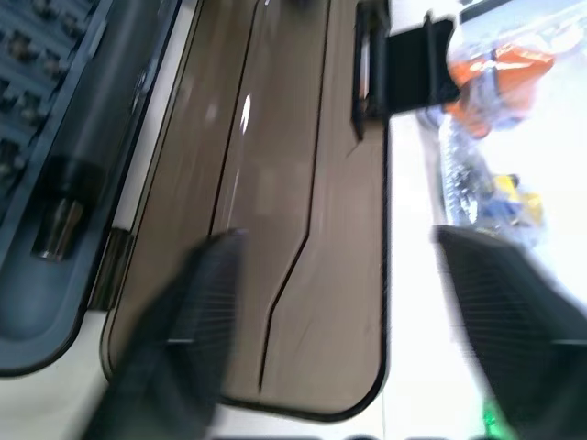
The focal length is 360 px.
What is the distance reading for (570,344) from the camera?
6.0 cm

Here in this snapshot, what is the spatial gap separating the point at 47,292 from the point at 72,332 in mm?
15

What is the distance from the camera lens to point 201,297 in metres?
0.070

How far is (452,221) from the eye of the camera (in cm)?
39.2

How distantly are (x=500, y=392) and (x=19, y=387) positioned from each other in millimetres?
124

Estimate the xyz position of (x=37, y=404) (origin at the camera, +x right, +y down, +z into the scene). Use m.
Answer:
(-0.075, 0.054, 0.104)

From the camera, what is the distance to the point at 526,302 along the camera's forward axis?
0.067m

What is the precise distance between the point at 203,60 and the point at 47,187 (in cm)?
9.9

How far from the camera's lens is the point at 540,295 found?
0.223 feet

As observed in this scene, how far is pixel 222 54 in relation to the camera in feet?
0.599

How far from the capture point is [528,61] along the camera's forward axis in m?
0.417

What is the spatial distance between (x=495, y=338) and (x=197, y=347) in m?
0.058

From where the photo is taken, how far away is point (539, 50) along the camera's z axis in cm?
41.0

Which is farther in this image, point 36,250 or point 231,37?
point 231,37

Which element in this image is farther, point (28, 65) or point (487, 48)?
point (487, 48)

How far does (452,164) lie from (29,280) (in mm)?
398

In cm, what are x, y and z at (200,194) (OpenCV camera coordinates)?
(-3.9, -1.1, 15.6)

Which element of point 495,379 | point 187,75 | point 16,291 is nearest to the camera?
point 495,379

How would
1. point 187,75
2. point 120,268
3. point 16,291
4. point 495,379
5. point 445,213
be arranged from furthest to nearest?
point 445,213
point 187,75
point 120,268
point 16,291
point 495,379

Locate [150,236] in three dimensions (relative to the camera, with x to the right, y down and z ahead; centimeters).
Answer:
(-5.7, 0.7, 14.6)

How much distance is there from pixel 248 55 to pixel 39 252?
13.5 cm

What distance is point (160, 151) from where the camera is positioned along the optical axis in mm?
153

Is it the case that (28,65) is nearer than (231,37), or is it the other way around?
(28,65)
